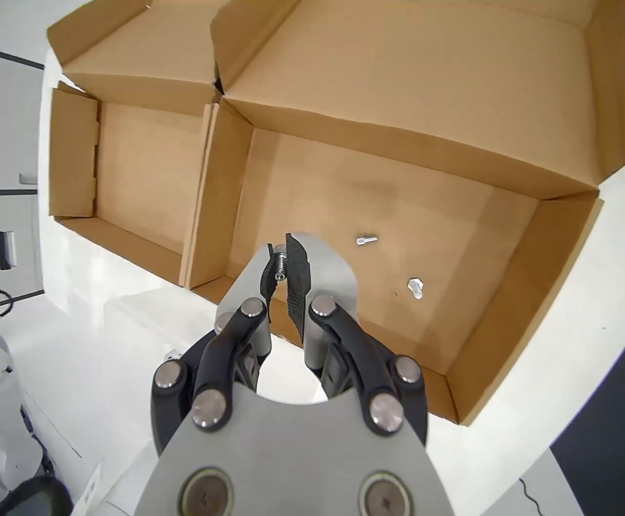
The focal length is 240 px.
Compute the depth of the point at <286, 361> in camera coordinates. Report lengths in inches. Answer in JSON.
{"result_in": 13}

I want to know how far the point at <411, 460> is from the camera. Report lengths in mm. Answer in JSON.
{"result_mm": 49}

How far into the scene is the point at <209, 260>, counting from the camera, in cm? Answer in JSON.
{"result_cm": 30}

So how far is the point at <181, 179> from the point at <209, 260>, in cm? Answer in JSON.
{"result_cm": 13}

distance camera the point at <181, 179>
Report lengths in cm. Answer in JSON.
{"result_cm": 34}

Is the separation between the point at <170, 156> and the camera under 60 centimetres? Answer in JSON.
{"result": true}

